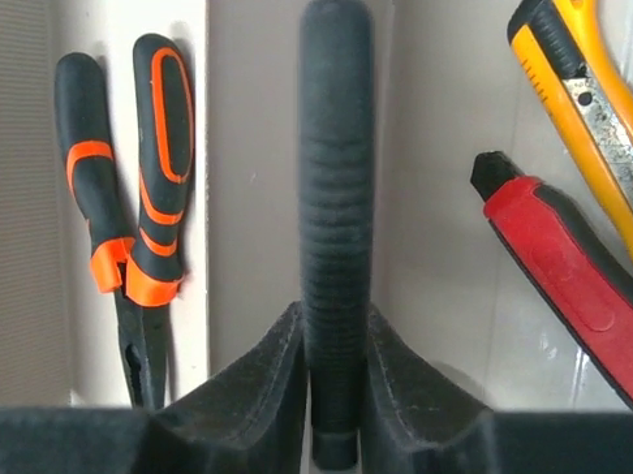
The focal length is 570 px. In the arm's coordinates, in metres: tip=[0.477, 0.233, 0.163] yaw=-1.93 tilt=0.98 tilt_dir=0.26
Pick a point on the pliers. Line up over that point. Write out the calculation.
Pliers: at (162, 186)
Spot straight below the gripper: (515, 252)
Offset right in the image: about -0.078 m
Offset up in the image: about 0.031 m
Image right, in the arm's axes = (cos(yaw), sin(yaw)) = (cos(-1.93), sin(-1.93)) = (-0.352, -0.936)
Image up, in the arm's axes = (-sin(yaw), cos(yaw)) = (0.936, -0.352)
Move = offset right * image right + offset up * image up = -0.078 * (-0.352, -0.936) + 0.031 * (0.936, -0.352) = (0.056, 0.062) m
Goal = tip + move = (0.477, 0.233) + (0.056, 0.062) = (0.533, 0.295) m
Length of the move = sqrt(0.056^2 + 0.062^2) = 0.084 m
Lined up to begin with (within 0.02 m)? 0.084 >= 0.02, so no
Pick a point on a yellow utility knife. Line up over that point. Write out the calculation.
Yellow utility knife: at (612, 134)
Spot straight below the gripper: (515, 252)
Offset right in the image: about 0.037 m
Offset up in the image: about 0.048 m
Image right, in the arm's axes = (cos(yaw), sin(yaw)) = (cos(-1.93), sin(-1.93)) = (-0.352, -0.936)
Image up, in the arm's axes = (-sin(yaw), cos(yaw)) = (0.936, -0.352)
Move = offset right * image right + offset up * image up = 0.037 * (-0.352, -0.936) + 0.048 * (0.936, -0.352) = (0.032, -0.052) m
Goal = tip + move = (0.477, 0.233) + (0.032, -0.052) = (0.509, 0.181) m
Length of the move = sqrt(0.032^2 + (-0.052)^2) = 0.061 m
Lined up to begin with (within 0.02 m)? 0.061 >= 0.02, so no
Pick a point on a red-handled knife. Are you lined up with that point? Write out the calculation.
Red-handled knife: at (606, 297)
Spot straight below the gripper: (515, 252)
Offset right in the image: about 0.039 m
Offset up in the image: about -0.014 m
Image right, in the arm's axes = (cos(yaw), sin(yaw)) = (cos(-1.93), sin(-1.93)) = (-0.352, -0.936)
Image up, in the arm's axes = (-sin(yaw), cos(yaw)) = (0.936, -0.352)
Move = offset right * image right + offset up * image up = 0.039 * (-0.352, -0.936) + (-0.014) * (0.936, -0.352) = (-0.027, -0.032) m
Goal = tip + move = (0.477, 0.233) + (-0.027, -0.032) = (0.450, 0.201) m
Length of the move = sqrt((-0.027)^2 + (-0.032)^2) = 0.042 m
Lined up (within 0.02 m)? 0.042 >= 0.02, so no
